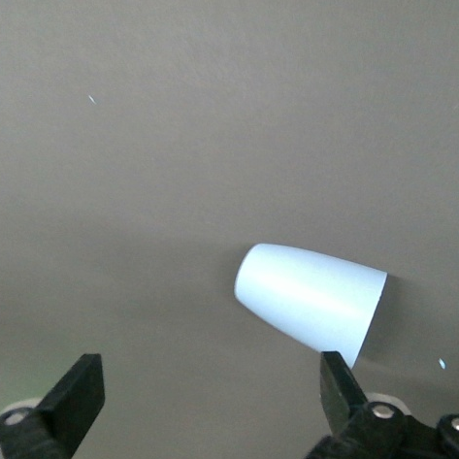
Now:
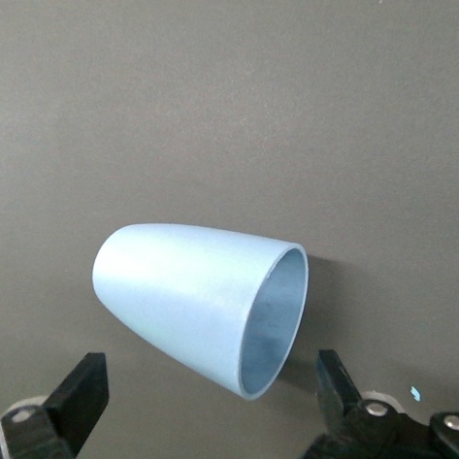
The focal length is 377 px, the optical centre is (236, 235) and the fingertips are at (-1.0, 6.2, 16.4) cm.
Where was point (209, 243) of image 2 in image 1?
[333, 271]
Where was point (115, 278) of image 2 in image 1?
[260, 291]
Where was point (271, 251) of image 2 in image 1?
[376, 280]
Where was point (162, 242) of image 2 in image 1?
[297, 267]
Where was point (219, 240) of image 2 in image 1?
[339, 268]
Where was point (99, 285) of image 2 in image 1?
[243, 294]
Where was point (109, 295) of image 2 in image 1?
[253, 303]
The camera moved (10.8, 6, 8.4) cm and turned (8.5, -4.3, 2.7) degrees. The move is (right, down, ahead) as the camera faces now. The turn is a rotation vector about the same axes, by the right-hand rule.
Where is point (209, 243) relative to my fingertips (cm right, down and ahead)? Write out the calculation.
Match in image 1: (333, 271)
Lens distortion: small
With the camera's turn undone = (333, 271) rotated by (-8.5, 4.3, -2.7) degrees = (370, 325)
Parallax in x = 370 − 209 = 161 px
Pixels from centre = 370 − 236 = 134 px
Depth = (focal length × move right − pixels from centre × move ahead) ÷ parallax = (377 × 10.8 − 134 × 8.4) ÷ 161 = (4071.6 − 1125.6) ÷ 161 = 2946 ÷ 161 = 18.3 cm
Right of the camera = (x − centre x) × depth ÷ focal length = (209 − 236) × 18.3 ÷ 377 = -1.3 cm
Down from the camera = (y − centre y) × depth ÷ focal length = (243 − 235) × 18.3 ÷ 377 = 0.4 cm
From the fingertips = (right, down, depth) − fingertips = (-1.3, 0.4, 18.3) − (-1.0, 6.2, 16.4) = (-0.3, -5.8, 1.9) cm
Between the fingers? no
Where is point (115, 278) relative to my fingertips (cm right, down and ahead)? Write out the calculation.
Match in image 1: (260, 291)
Lens distortion: small
With the camera's turn undone = (260, 291) rotated by (-8.5, 4.3, -2.7) degrees = (294, 349)
Parallax in x = 294 − 115 = 179 px
Pixels from centre = 294 − 236 = 58 px
Depth = (focal length × move right − pixels from centre × move ahead) ÷ parallax = (377 × 10.8 − 58 × 8.4) ÷ 179 = (4071.6 − 487.2) ÷ 179 = 3584.4 ÷ 179 = 20.0 cm
Right of the camera = (x − centre x) × depth ÷ focal length = (115 − 236) × 20.0 ÷ 377 = -6.4 cm
Down from the camera = (y − centre y) × depth ÷ focal length = (278 − 235) × 20.0 ÷ 377 = 2.3 cm
From the fingertips = (right, down, depth) − fingertips = (-6.4, 2.3, 20.0) − (-1.0, 6.2, 16.4) = (-5.4, -3.9, 3.6) cm
Between the fingers? no
